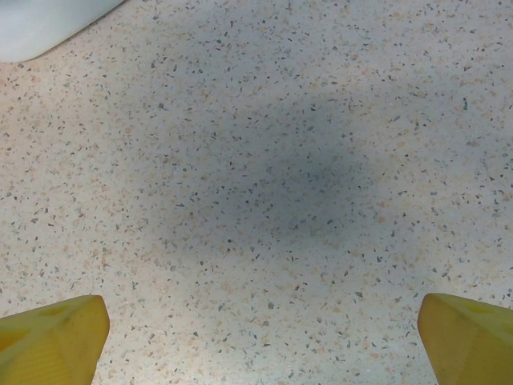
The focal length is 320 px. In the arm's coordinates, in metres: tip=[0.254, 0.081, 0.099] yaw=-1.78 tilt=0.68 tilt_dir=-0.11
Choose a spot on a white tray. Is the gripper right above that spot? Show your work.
White tray: at (40, 24)
Going straight down, the gripper lands at: (274, 288)
Offset right in the picture ≈ -0.140 m
Offset up in the picture ≈ 0.160 m
Picture right, in the arm's axes = (cos(yaw), sin(yaw)) = (cos(-1.78), sin(-1.78)) = (-0.208, -0.978)
Picture up, in the arm's axes = (-sin(yaw), cos(yaw)) = (0.978, -0.208)
Move = offset right * picture right + offset up * picture up = -0.140 * (-0.208, -0.978) + 0.160 * (0.978, -0.208) = (0.186, 0.104) m
Target = tip + move = (0.254, 0.081) + (0.186, 0.104) = (0.440, 0.185) m
Length of the move = sqrt(0.186^2 + 0.104^2) = 0.213 m
Lined up (within 0.02 m)? 0.213 >= 0.02, so no
